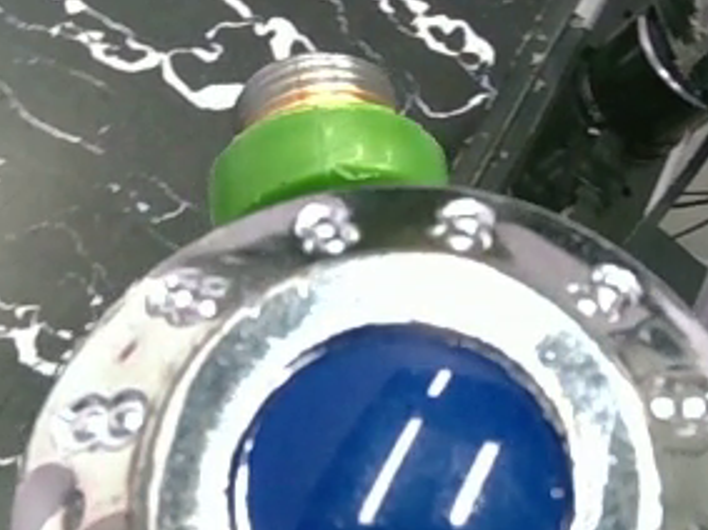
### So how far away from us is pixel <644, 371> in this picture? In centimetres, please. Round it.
7 centimetres

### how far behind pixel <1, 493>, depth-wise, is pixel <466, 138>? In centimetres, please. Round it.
13 centimetres

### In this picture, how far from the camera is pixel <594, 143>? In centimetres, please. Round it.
53 centimetres

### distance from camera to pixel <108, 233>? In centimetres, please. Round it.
43 centimetres

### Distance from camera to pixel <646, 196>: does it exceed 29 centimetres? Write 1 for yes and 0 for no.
1

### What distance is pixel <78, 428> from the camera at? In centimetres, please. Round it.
7 centimetres

